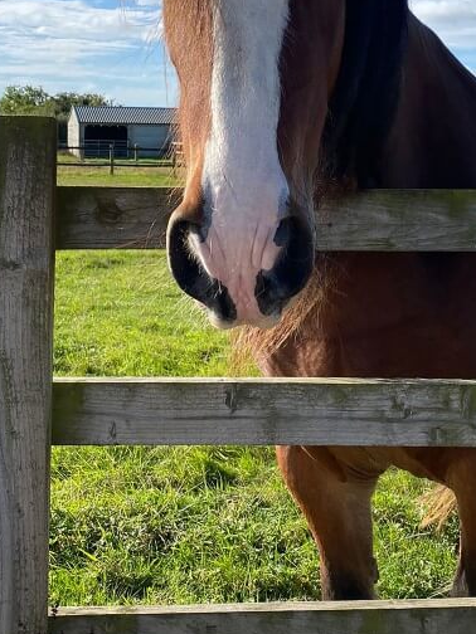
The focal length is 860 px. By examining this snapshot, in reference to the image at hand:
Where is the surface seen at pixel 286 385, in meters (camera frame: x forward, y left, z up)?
(1.88, -0.10, -0.14)

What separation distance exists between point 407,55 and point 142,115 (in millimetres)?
59211

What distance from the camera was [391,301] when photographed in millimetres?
2315

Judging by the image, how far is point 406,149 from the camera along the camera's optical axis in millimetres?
2416

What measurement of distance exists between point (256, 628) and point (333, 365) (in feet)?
2.38

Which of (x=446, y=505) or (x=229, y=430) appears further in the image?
(x=446, y=505)

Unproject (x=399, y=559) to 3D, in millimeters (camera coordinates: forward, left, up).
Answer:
(4193, -755, -1110)

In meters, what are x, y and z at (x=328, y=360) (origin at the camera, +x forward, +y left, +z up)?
(2.43, -0.25, -0.12)

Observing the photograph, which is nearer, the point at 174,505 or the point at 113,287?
the point at 174,505

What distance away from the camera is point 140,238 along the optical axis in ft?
5.95

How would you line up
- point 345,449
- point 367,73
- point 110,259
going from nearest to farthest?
1. point 367,73
2. point 345,449
3. point 110,259

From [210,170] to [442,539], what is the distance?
130 inches

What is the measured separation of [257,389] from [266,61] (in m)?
0.69

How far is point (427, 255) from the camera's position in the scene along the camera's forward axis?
7.57ft

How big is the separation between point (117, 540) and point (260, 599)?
792 mm

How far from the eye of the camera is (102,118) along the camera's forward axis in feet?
197

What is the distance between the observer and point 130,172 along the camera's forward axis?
31.7 meters

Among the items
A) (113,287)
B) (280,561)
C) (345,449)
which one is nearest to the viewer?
(345,449)

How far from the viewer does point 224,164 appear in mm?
1577

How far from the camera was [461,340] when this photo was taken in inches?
93.4

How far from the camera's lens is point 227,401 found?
6.15 feet

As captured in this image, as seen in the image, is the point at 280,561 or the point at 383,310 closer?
the point at 383,310

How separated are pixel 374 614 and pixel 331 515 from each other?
0.90 meters
